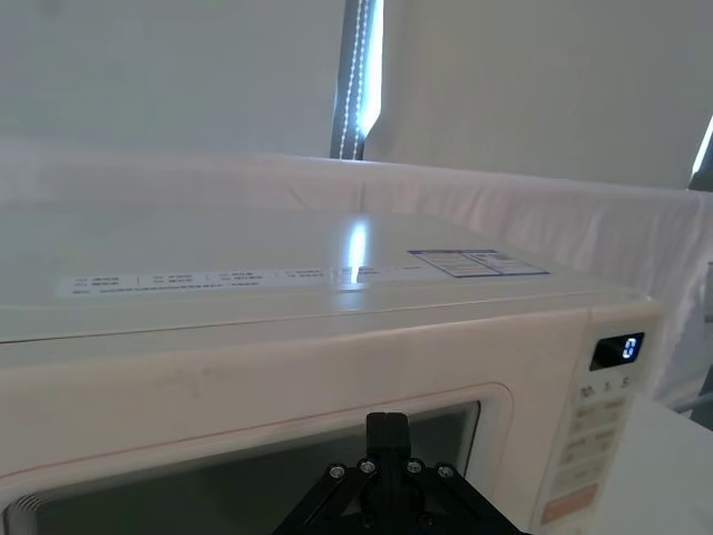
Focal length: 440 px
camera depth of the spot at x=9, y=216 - 13.0 in
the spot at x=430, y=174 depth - 24.1 in
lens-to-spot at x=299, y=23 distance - 27.4 in
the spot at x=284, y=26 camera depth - 27.1 in
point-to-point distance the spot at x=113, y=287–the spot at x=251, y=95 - 22.2 in
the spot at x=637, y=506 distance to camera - 17.1 in
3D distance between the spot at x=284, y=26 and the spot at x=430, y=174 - 13.4 in
